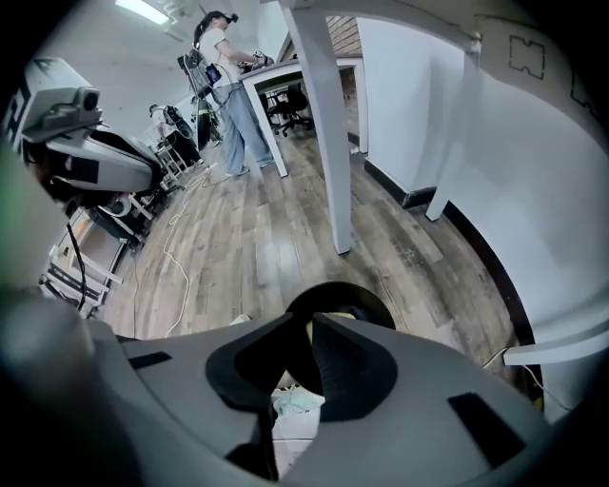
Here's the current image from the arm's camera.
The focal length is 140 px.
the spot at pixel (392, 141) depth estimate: 549 millimeters
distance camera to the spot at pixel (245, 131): 1013 millimeters
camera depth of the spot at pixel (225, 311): 564 millimeters
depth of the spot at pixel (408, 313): 404 millimeters
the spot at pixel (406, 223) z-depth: 601 millimeters
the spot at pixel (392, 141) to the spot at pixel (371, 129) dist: 195 millimeters
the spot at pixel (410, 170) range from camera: 520 millimeters
